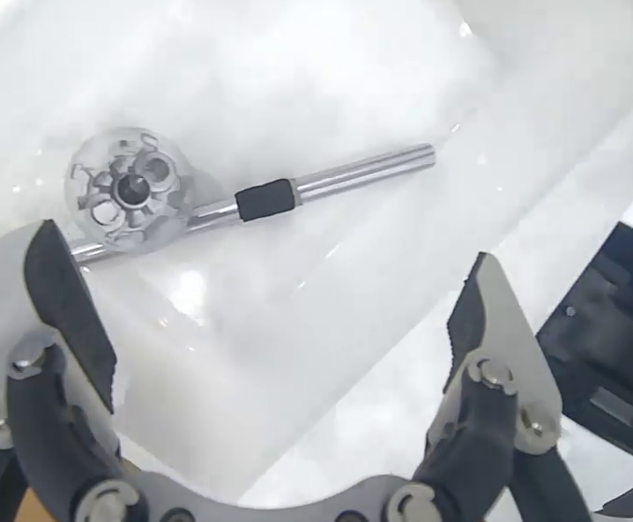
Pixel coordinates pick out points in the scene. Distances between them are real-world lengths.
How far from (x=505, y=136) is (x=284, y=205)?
15.4cm

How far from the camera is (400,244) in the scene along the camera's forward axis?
28.8 cm

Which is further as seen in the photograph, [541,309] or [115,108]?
[541,309]

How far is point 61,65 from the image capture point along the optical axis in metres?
0.200

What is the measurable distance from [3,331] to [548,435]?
11.1cm

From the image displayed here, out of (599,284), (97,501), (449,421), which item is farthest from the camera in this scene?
(599,284)

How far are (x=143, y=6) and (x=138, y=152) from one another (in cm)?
9.3

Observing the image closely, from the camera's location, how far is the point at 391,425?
325 mm

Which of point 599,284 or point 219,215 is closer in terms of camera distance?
point 219,215

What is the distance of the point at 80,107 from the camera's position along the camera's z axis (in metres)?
0.210

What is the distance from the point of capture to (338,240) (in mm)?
275

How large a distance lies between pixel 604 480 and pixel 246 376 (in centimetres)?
81.4

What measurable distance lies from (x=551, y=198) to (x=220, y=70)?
0.779 ft

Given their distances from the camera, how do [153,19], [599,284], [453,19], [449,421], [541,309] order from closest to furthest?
[449,421] → [153,19] → [453,19] → [541,309] → [599,284]

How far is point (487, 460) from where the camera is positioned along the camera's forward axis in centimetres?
7.8

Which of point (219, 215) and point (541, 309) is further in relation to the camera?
point (541, 309)

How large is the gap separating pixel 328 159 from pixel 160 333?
0.497 ft

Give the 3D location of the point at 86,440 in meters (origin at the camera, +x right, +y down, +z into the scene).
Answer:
(-0.041, 0.033, 0.071)

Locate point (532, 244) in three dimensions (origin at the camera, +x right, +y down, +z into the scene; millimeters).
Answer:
(149, -12, 316)

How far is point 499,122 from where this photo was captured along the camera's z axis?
0.284 metres

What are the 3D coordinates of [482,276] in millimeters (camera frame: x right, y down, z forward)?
(44, 4, 120)

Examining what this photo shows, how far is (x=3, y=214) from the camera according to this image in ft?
0.695

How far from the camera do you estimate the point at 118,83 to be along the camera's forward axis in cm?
21.3
